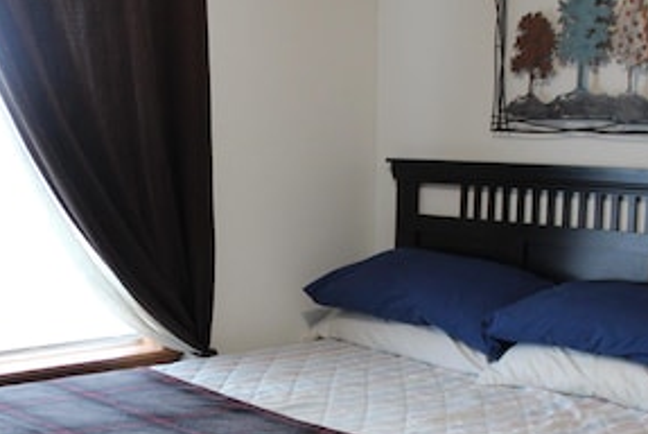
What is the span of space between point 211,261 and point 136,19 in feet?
2.73

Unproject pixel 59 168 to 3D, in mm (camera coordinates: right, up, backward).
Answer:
(-793, 147, -3582)

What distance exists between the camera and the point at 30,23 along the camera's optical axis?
11.6 ft

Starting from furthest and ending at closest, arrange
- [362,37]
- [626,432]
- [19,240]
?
[362,37] > [19,240] > [626,432]

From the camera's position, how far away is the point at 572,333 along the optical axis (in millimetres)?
3447

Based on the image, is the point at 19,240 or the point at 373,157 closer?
the point at 19,240

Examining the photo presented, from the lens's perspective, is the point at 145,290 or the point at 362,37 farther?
the point at 362,37

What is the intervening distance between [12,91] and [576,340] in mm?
1770

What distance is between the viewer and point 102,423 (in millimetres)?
3015

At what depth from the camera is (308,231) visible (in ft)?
14.6

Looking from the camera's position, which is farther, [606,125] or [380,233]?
[380,233]

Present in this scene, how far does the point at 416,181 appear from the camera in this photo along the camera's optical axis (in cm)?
448

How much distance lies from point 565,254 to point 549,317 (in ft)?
1.60

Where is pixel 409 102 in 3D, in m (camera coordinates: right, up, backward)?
(0.31, 0.42, -4.53)

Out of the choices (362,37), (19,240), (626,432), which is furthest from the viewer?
(362,37)

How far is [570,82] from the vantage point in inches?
158

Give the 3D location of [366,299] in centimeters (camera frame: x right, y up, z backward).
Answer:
(14, -28, -410)

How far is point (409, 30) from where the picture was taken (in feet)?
14.8

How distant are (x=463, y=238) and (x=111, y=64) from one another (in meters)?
1.40

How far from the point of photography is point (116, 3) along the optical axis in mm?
3706

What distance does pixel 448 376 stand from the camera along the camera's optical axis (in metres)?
3.72

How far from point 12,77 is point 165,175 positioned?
61 cm

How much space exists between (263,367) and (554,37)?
1.43m
